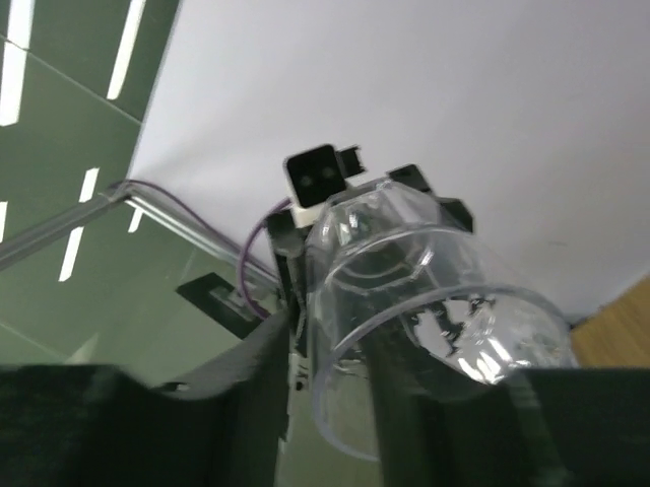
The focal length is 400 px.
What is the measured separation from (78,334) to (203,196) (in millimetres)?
429

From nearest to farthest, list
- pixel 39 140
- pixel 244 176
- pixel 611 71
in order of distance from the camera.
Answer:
pixel 611 71 → pixel 244 176 → pixel 39 140

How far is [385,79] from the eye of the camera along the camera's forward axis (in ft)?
2.08

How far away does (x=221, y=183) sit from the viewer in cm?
76.8

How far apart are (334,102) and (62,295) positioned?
27.96 inches

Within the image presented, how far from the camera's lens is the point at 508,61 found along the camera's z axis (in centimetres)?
59.8

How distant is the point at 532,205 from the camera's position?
0.70 meters

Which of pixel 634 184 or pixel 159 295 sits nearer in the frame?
pixel 634 184

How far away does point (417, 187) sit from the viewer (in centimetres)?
24.7

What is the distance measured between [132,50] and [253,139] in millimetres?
327

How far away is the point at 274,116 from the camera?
687 millimetres

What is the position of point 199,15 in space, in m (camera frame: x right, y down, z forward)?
(-0.201, -0.388, 0.615)

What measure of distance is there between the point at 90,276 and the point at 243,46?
0.58 meters

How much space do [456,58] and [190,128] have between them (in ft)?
1.55

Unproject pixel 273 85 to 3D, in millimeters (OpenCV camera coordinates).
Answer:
(-89, -292, 659)

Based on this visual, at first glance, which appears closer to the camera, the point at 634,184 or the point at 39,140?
the point at 634,184

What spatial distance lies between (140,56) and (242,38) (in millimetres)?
283

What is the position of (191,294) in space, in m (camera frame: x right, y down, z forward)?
(-0.274, 0.072, 0.803)

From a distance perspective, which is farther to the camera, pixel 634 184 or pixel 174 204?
pixel 174 204

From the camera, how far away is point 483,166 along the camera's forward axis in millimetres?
685

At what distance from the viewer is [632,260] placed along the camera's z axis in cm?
71.4

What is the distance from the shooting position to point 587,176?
65.8 centimetres

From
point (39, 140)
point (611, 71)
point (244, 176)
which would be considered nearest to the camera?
point (611, 71)
